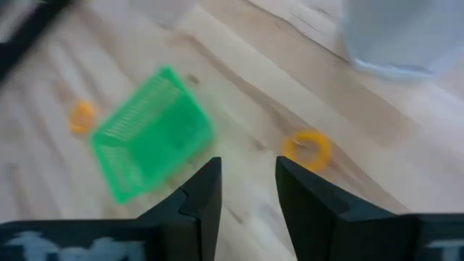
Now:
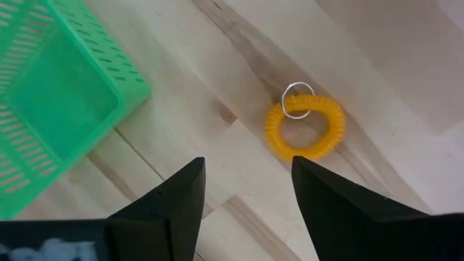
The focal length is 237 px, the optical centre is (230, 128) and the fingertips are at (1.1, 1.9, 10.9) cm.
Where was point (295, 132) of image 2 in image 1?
[302, 154]
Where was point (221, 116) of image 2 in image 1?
[256, 147]
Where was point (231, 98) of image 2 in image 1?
[263, 138]
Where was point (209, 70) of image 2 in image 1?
[250, 123]
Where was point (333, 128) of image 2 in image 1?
[324, 150]
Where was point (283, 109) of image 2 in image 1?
[294, 142]
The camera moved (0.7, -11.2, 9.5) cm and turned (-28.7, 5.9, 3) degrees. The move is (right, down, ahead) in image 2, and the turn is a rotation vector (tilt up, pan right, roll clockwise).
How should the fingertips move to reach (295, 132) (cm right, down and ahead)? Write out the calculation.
Same point in image 1: (302, 154)
Lens distortion: small
With the camera's turn undone = (302, 154) rotated by (28.7, -5.9, -3) degrees = (278, 27)
Shift in y = 27 - 132 = -105 px
Pixels from centre = 27 - 128 = -101 px
Depth = (focal length × move down - pixels from centre × move ahead) / shift = (237 × (-11.2) - (-101) × 9.5) / (-105) = (-2654.4 - (-959.5)) / (-105) = -1694.9 / (-105) = 16.1 cm
Right of the camera = (x - centre x) × depth / focal length = (295 - 230) × 16.1 / 237 = 4.4 cm
Down from the camera = (y - centre y) × depth / focal length = (132 - 128) × 16.1 / 237 = 0.3 cm
From the fingertips = (right, down, depth) - fingertips = (4.4, 0.3, 16.1) - (1.1, 1.9, 10.9) = (3.3, -1.6, 5.2) cm
Between the fingers? no
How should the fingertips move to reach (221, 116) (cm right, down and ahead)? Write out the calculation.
Same point in image 1: (256, 147)
Lens distortion: small
With the camera's turn undone = (256, 147) rotated by (28.7, -5.9, -3) degrees = (230, 21)
Shift in y = 21 - 116 = -95 px
Pixels from centre = 21 - 128 = -107 px
Depth = (focal length × move down - pixels from centre × move ahead) / shift = (237 × (-11.2) - (-107) × 9.5) / (-95) = (-2654.4 - (-1016.5)) / (-95) = -1637.9 / (-95) = 17.2 cm
Right of the camera = (x - centre x) × depth / focal length = (221 - 230) × 17.2 / 237 = -0.7 cm
Down from the camera = (y - centre y) × depth / focal length = (116 - 128) × 17.2 / 237 = -0.9 cm
From the fingertips = (right, down, depth) - fingertips = (-0.7, -0.9, 17.2) - (1.1, 1.9, 10.9) = (-1.8, -2.8, 6.3) cm
Between the fingers? no
